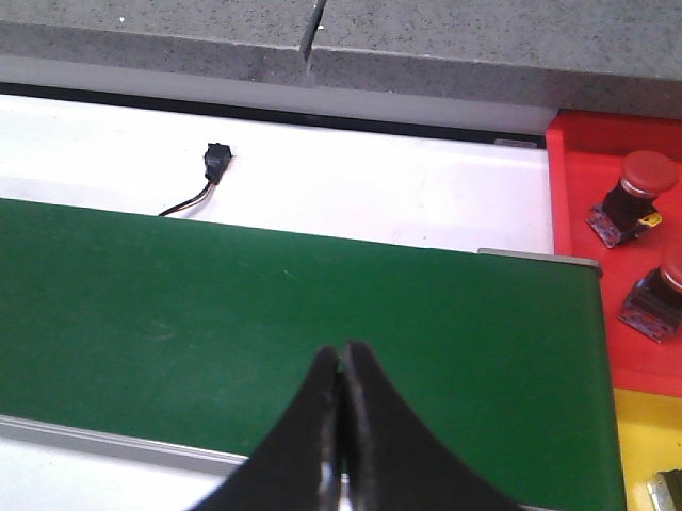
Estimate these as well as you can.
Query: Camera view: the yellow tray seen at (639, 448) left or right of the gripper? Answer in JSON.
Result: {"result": "right"}
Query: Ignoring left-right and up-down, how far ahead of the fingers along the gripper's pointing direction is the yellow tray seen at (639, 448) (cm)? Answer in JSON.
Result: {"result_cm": 17.5}
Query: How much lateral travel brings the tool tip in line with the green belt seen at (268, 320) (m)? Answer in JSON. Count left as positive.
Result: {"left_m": 0.048}
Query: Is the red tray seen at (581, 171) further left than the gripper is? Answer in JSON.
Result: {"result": false}
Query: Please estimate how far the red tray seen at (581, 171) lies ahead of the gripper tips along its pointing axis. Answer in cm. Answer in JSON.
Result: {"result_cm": 36.7}
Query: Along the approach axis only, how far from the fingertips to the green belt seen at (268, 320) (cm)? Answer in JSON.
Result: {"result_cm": 18.9}
